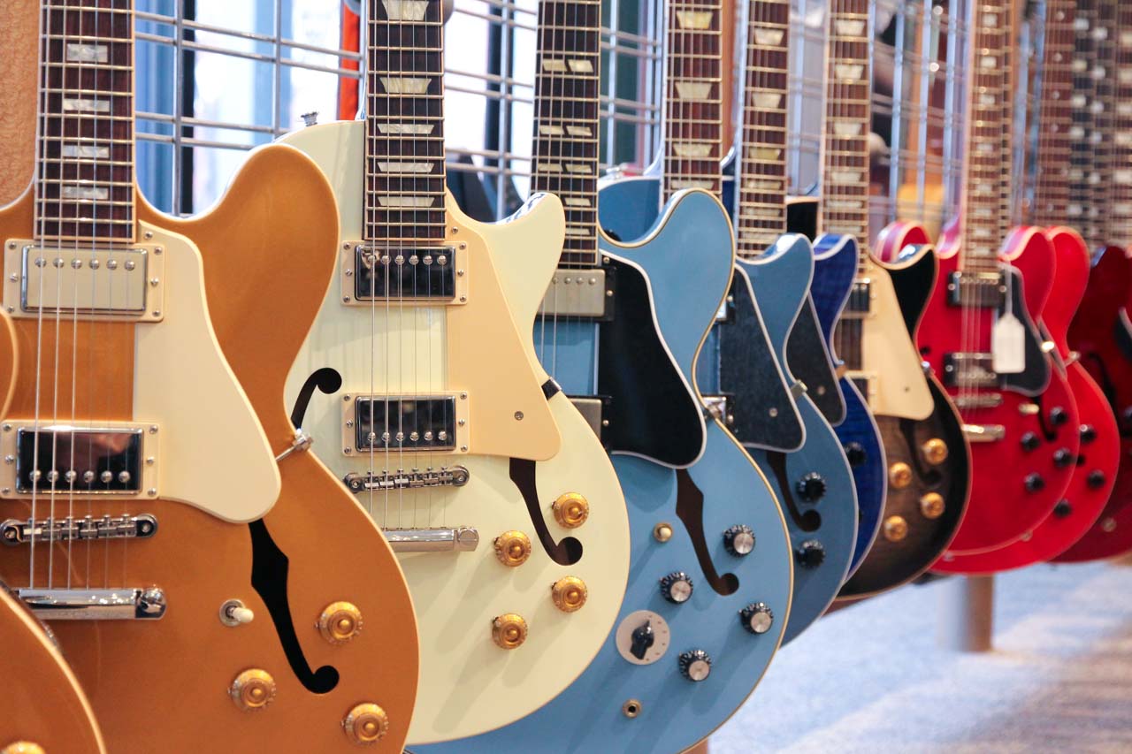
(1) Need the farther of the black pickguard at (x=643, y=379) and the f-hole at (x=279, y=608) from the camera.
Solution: the black pickguard
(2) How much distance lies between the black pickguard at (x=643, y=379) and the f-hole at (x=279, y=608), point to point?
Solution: 1.2 feet
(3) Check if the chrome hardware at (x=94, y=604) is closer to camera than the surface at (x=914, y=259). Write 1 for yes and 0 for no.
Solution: 1
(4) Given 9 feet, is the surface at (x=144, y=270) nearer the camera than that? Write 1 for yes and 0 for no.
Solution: 1
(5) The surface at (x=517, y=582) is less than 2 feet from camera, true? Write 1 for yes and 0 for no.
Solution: 0
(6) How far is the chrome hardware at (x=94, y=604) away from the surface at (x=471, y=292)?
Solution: 1.1 feet
